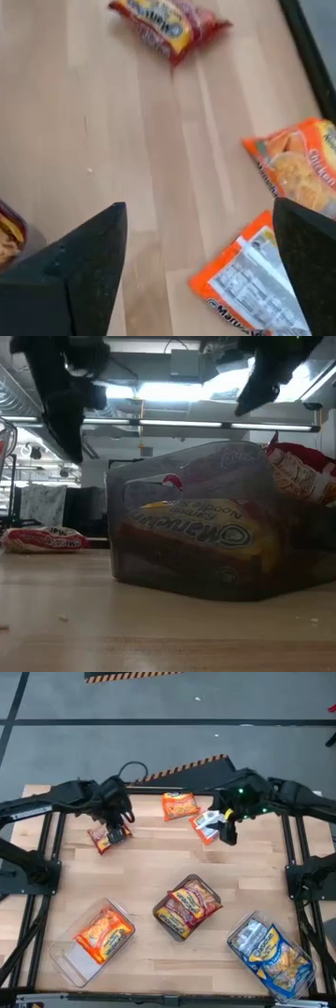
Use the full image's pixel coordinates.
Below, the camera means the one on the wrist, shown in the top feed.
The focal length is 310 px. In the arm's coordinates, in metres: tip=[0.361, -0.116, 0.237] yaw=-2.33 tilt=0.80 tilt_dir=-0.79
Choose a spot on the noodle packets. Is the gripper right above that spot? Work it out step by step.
Noodle packets: pixel (307, 173)
Going straight down, the gripper lands at: (165, 280)
Gap right in the image ≈ 0.156 m
Gap up in the image ≈ 0.111 m
Image right, in the arm's axes = (cos(yaw), sin(yaw)) = (cos(-2.33), sin(-2.33)) = (-0.688, -0.725)
Image up, in the arm's axes = (-sin(yaw), cos(yaw)) = (0.725, -0.688)
Move = gap right * image right + gap up * image up = 0.156 * (-0.688, -0.725) + 0.111 * (0.725, -0.688) = (-0.027, -0.189) m
New position = tip + move = (0.361, -0.116) + (-0.027, -0.189) = (0.334, -0.305) m
Distance to move = sqrt((-0.027)^2 + (-0.189)^2) = 0.191 m
Lined up (within 0.02 m)? 0.191 >= 0.02, so no
